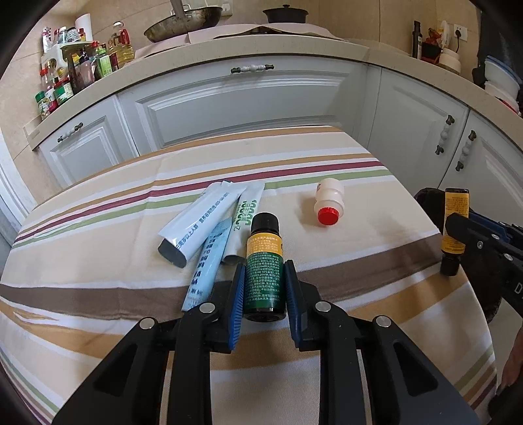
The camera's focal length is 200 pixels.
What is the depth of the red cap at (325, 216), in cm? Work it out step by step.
Actual span ≈ 1.7 cm
Edges: (317, 216), (339, 216)
Span in pixels = 339 − 317 = 22 px
Distance from the camera = focal length × actual span / span in pixels = 200 × 1.7 / 22 = 15.5 cm
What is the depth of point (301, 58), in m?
0.437
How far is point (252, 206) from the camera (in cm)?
17.2
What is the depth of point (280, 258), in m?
0.117
